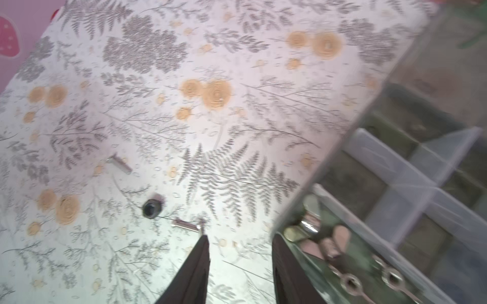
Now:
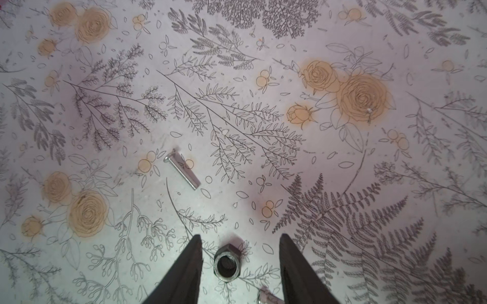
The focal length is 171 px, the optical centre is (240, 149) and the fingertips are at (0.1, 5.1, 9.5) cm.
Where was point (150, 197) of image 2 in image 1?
[104, 187]
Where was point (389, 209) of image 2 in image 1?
[239, 151]
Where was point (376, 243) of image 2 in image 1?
[234, 172]
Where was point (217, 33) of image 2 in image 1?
[131, 80]
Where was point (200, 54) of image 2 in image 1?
[122, 95]
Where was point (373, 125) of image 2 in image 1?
[225, 107]
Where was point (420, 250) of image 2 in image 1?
[259, 168]
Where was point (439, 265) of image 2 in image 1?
[270, 173]
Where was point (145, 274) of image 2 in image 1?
[107, 233]
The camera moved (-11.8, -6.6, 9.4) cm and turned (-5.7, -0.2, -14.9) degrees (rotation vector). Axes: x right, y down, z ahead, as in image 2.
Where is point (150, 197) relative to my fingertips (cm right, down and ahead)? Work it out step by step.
In image 1: (104, 187)
Lens distortion: small
Corrected for the turn = (104, 187) rotated by (5.7, 0.2, 14.9) degrees = (103, 134)
Parallax in y = 134 - 197 = -63 px
Pixels from centre = 134 - 149 = -15 px
Depth = (focal length * move down - pixels from centre * move ahead) / parallax = (171 * (-6.6) - (-15) * 9.4) / (-63) = (-1128.6 - (-141)) / (-63) = -987.6 / (-63) = 15.7 cm
Right of the camera ≈ -8.3 cm
Down from the camera ≈ 4.1 cm
From the fingertips = (right, down, depth) - fingertips = (-8.3, 4.1, 15.7) - (0.1, 5.1, 9.5) = (-8.4, -1.0, 6.2) cm
Between the fingers? no
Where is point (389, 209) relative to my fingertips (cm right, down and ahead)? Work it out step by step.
In image 1: (239, 151)
Lens distortion: small
Corrected for the turn = (239, 151) rotated by (5.7, 0.2, 14.9) degrees = (241, 134)
Parallax in x = 241 - 389 = -148 px
Pixels from centre = 241 - 240 = 1 px
Depth = (focal length * move right - pixels from centre * move ahead) / parallax = (171 * (-11.8) - 1 * 9.4) / (-148) = (-2017.8 - 9.4) / (-148) = -2027.2 / (-148) = 13.7 cm
Right of the camera ≈ 12.0 cm
Down from the camera ≈ 4.5 cm
From the fingertips = (right, down, depth) - fingertips = (12.0, 4.5, 13.7) - (0.1, 5.1, 9.5) = (11.9, -0.6, 4.2) cm
Between the fingers? no
